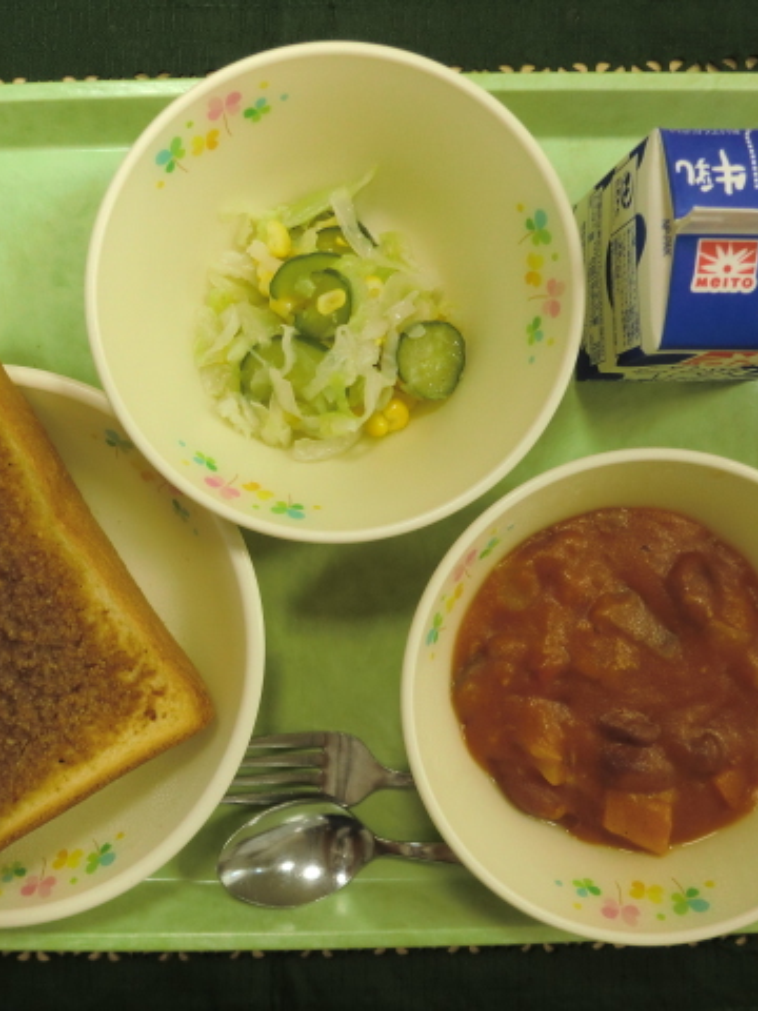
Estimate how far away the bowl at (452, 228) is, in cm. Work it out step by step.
Edges: (84, 293), (584, 293)
Real size ≈ 14.9 cm
Size in the image = 584 - 84 = 500 px
Focal length ≈ 1010 px
Depth = focal length × real size / size in the image = 1010 × 14.9 / 500 = 30.1 cm
